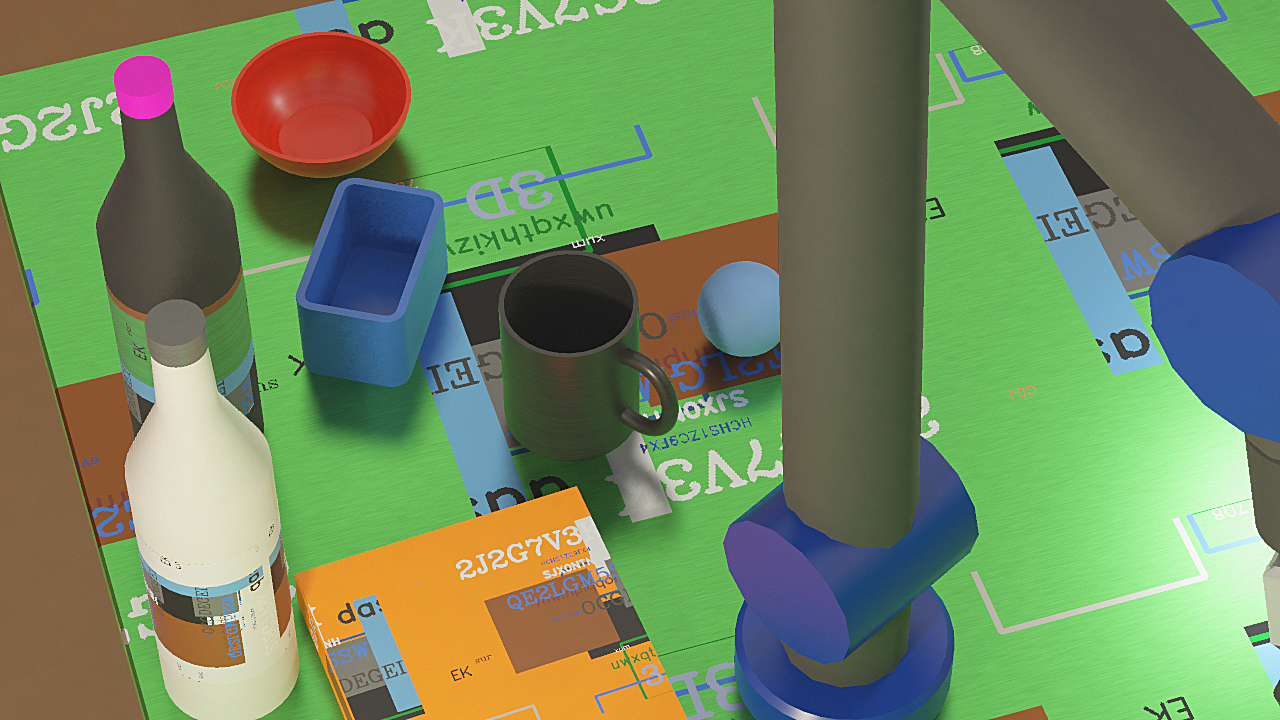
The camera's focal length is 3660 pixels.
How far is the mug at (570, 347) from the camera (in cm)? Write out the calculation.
Actual size ~ 12.2 cm
Edges: (539, 256), (606, 453)
Size in pixels = sqrt((606 - 539)**2 + (453 - 256)**2) = 208 px
Distance from the camera = focal length * actual size / size in pixels = 3660 * 12.2 / 208 = 214.7 cm
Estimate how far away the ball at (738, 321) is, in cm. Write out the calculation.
Actual size ~ 5.5 cm
Edges: (738, 262), (738, 355)
Size in pixels = 355 - 262 = 93 px
Distance from the camera = focal length * actual size / size in pixels = 3660 * 5.5 / 93 = 216.5 cm
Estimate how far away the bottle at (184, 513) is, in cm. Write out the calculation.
Actual size ~ 7.5 cm
Edges: (133, 521), (277, 500)
Size in pixels = sqrt((277 - 133)**2 + (521 - 500)**2) = 146 px
Distance from the camera = focal length * actual size / size in pixels = 3660 * 7.5 / 146 = 188.0 cm
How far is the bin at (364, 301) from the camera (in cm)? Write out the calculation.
Actual size ~ 12.2 cm
Edges: (338, 377), (405, 186)
Size in pixels = sqrt((405 - 338)**2 + (377 - 186)**2) = 202 px
Distance from the camera = focal length * actual size / size in pixels = 3660 * 12.2 / 202 = 221.0 cm
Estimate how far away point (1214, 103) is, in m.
1.506
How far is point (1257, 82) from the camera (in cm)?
232.0
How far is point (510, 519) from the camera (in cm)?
207.1
